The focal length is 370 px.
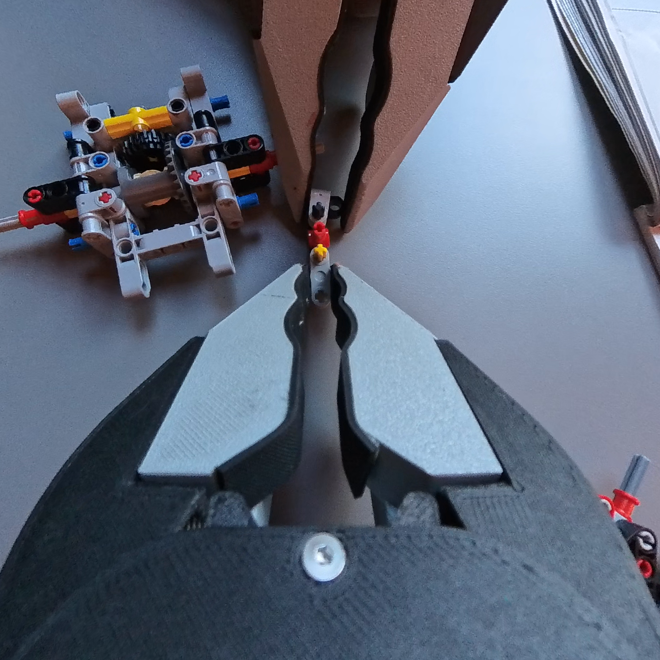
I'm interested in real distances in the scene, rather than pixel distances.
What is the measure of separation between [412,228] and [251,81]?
0.11 m

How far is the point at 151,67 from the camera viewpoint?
164 mm

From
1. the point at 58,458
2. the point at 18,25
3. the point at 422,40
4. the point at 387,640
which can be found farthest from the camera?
the point at 18,25

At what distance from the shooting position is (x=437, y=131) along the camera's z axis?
0.565ft

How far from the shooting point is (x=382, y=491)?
0.07m

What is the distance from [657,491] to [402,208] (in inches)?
5.94

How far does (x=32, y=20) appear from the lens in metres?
0.16

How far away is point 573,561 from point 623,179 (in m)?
0.19

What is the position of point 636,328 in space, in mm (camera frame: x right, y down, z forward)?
(132, -2, 163)

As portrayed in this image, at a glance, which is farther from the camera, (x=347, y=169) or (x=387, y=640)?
(x=347, y=169)

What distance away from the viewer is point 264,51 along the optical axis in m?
0.11

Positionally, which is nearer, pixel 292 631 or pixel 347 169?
pixel 292 631

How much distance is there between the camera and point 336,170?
16.4 cm

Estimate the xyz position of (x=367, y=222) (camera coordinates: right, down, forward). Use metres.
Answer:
(0.016, -0.049, 0.161)

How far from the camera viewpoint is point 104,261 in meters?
0.15

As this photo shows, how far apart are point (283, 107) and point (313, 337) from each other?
0.277 ft

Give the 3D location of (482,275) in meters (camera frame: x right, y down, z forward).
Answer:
(0.066, -0.025, 0.161)

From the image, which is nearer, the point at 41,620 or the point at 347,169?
the point at 41,620

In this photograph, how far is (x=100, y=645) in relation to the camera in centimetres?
4.4

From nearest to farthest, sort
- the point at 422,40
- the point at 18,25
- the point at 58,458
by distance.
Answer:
the point at 422,40, the point at 58,458, the point at 18,25

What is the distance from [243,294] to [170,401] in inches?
3.08

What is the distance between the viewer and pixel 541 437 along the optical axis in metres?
0.07

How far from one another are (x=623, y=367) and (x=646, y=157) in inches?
3.74
